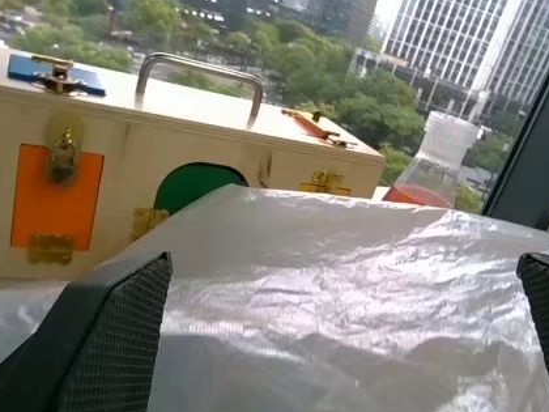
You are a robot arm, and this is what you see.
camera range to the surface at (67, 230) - 347 mm
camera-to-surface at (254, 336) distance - 130 mm
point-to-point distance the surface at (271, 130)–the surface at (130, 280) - 320 mm
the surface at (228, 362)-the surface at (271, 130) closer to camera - the surface at (228, 362)
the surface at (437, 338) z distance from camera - 141 mm
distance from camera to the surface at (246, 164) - 381 mm
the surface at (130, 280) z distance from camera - 82 mm
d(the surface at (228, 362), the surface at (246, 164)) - 268 mm
